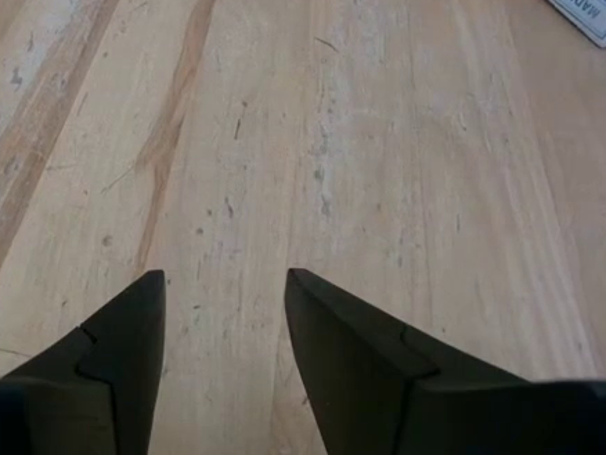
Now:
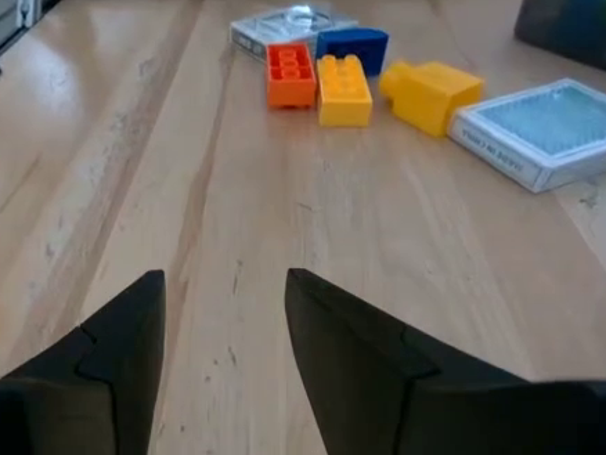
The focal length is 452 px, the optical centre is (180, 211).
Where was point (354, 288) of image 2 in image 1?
[376, 141]
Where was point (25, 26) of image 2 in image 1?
out of view
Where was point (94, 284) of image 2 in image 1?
[71, 117]
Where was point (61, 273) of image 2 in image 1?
[31, 103]
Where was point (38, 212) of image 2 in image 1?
[3, 29]
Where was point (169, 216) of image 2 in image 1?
[163, 44]
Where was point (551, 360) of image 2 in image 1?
[584, 232]
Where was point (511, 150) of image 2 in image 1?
out of view
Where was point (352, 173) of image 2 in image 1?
[387, 8]
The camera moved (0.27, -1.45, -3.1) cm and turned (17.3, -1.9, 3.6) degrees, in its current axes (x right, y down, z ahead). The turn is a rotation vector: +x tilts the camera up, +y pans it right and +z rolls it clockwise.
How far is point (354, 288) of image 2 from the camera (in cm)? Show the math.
Same point in image 1: (376, 141)
Lens distortion: small
With the camera's turn undone = (376, 141) rotated by (-17.3, 1.9, -3.6) degrees = (393, 266)
Disparity in x = 393 - 354 = 39 px
Pixels from centre = 393 - 180 = 213 px
Depth = (focal length × move right - pixels from centre × move ahead) / disparity = (452 × 0.27 - 213 × (-3.1)) / 39 = (122.04 - (-660.3)) / 39 = 782.34 / 39 = 20.1 cm
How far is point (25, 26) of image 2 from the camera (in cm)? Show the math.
Same point in image 1: out of view, so can't triangulate
Estimated depth ≈ 49.4 cm
